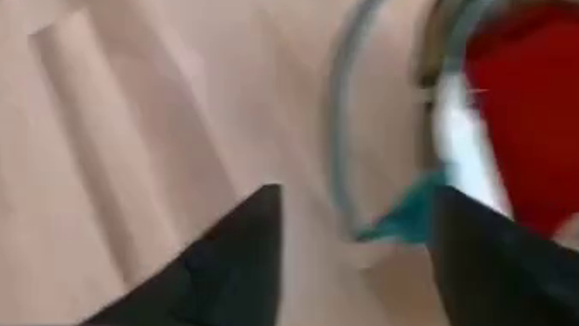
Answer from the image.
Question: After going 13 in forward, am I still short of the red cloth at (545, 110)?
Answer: Nope.

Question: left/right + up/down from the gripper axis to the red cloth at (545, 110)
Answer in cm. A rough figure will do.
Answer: You'd move 11 cm to the right and 4 cm down.

